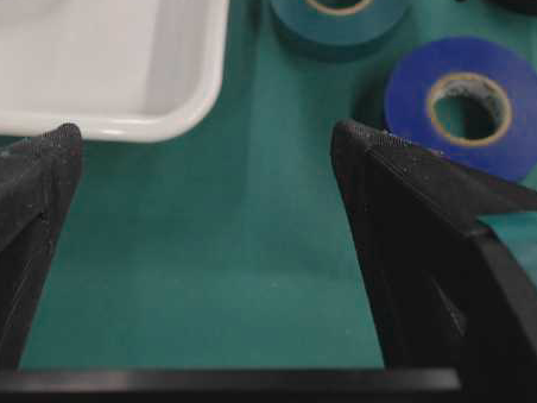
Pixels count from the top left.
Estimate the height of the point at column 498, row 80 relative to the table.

about 18 millimetres

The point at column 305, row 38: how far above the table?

about 16 millimetres

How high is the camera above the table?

about 336 millimetres

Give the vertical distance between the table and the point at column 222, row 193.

about 0 millimetres

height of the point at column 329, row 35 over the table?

about 16 millimetres

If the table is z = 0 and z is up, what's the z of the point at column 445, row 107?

about 0 millimetres

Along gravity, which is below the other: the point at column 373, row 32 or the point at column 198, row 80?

the point at column 373, row 32

